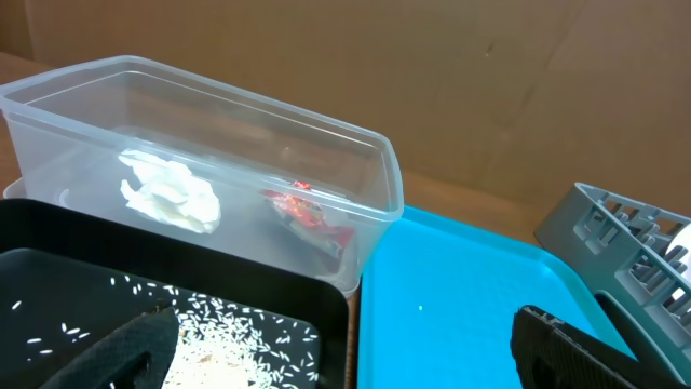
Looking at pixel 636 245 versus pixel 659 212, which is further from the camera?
pixel 659 212

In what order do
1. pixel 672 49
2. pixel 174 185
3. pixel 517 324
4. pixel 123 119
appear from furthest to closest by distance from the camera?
pixel 672 49 → pixel 123 119 → pixel 174 185 → pixel 517 324

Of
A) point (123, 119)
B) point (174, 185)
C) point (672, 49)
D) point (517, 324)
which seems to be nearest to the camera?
point (517, 324)

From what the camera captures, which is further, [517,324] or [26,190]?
[26,190]

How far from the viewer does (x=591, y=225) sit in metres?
0.483

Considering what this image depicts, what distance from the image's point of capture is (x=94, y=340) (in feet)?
0.223

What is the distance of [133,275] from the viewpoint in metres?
0.273

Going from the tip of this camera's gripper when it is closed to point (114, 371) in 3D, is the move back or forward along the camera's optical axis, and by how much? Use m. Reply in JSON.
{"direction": "back", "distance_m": 0.025}

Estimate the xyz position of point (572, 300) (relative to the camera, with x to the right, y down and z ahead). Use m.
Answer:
(0.286, 0.133, 0.440)

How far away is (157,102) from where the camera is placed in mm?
405

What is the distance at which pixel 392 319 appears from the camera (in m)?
0.323

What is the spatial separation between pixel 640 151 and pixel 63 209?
83.2cm

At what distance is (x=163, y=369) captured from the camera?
89 millimetres

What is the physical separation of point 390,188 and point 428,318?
13.1 centimetres

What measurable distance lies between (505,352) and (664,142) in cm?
55.8

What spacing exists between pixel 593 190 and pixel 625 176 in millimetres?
183

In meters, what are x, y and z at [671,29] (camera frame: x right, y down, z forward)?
(0.487, -0.249, 0.523)

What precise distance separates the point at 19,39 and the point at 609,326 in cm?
90.7

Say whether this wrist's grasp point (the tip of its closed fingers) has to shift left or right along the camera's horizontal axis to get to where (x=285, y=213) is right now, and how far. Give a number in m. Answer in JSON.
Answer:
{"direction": "left", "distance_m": 0.046}

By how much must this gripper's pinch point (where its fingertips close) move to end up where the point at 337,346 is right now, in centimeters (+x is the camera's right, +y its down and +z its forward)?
(-0.6, 7.6, 15.9)

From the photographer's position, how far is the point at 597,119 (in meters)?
0.595

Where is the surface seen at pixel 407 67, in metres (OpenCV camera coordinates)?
(0.096, -0.201, 0.551)

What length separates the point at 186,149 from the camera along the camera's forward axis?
42.9 centimetres

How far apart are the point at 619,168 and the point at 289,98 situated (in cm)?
61.2

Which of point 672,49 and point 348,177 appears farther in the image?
point 672,49

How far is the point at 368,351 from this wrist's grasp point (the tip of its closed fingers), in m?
0.206

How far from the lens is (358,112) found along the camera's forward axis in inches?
23.23
